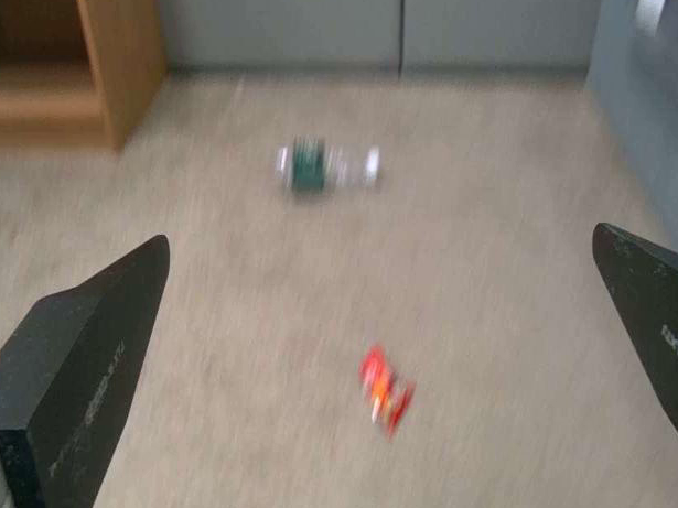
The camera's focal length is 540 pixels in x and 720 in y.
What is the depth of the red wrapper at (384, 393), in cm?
54.8
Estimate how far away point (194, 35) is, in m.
1.109
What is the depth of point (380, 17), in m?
1.073
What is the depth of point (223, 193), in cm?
83.6
